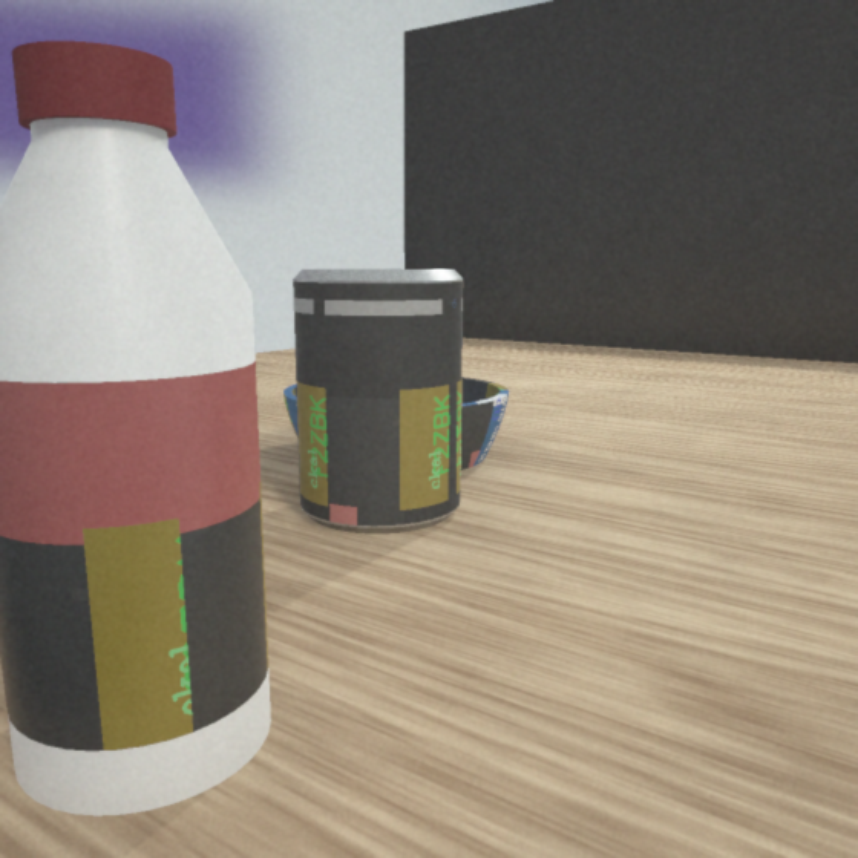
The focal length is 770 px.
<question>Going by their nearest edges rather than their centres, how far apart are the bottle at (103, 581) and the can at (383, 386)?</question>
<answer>0.114 meters.</answer>
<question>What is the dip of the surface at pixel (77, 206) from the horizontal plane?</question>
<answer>62 degrees.</answer>
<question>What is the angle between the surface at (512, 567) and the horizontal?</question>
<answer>0 degrees.</answer>
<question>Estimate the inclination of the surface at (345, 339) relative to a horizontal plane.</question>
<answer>90 degrees.</answer>
